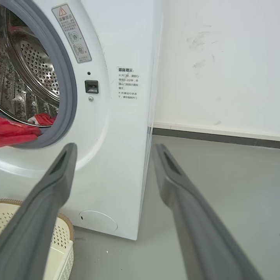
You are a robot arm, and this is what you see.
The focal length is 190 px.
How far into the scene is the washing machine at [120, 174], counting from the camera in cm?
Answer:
about 40.4 centimetres
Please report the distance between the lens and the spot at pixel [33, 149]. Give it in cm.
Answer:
about 42.7 centimetres
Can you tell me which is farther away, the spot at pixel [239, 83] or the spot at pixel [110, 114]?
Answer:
the spot at pixel [239, 83]
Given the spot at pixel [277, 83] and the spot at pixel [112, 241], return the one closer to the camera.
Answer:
the spot at pixel [112, 241]
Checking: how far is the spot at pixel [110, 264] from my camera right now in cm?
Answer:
about 52.6 centimetres
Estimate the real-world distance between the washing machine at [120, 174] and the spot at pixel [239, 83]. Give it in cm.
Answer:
about 70.1 centimetres
